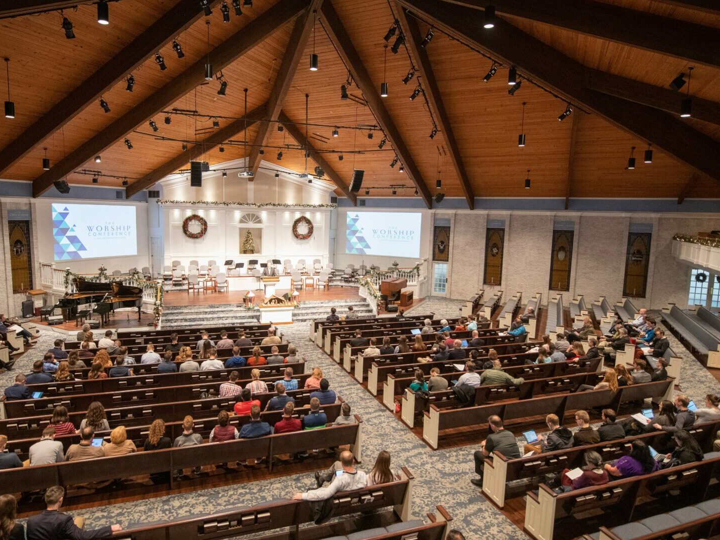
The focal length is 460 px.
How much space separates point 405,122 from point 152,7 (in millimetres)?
8607

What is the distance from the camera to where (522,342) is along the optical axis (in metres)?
11.7

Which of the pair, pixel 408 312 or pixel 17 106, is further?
pixel 408 312

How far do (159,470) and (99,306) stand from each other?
9.71m

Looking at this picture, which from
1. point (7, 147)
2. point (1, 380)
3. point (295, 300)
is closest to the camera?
point (1, 380)

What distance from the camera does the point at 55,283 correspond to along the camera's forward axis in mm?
14983

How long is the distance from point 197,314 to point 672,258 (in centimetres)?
1658

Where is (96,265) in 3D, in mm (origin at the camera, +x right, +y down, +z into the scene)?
(-10182, -183, 17296)

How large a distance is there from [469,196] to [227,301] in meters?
10.4

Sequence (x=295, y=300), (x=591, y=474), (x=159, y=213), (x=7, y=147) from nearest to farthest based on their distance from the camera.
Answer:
(x=591, y=474), (x=7, y=147), (x=295, y=300), (x=159, y=213)

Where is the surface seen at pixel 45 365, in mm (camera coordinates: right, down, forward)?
(-5464, 1655, 7726)

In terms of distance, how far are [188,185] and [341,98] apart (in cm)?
881

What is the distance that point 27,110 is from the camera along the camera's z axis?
10575 millimetres

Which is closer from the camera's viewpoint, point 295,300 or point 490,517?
point 490,517

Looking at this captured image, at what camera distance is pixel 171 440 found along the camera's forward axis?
5.81 m

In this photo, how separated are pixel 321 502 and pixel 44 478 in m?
3.09

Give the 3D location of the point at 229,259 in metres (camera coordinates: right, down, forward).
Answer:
(-5.87, -0.48, 20.36)

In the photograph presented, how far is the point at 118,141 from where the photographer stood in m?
14.3

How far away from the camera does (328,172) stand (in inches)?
770

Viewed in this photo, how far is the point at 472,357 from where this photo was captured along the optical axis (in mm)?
9098

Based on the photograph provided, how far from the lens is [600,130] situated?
13.6 metres

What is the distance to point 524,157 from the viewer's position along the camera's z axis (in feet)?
52.0

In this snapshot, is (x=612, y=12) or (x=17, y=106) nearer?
(x=612, y=12)
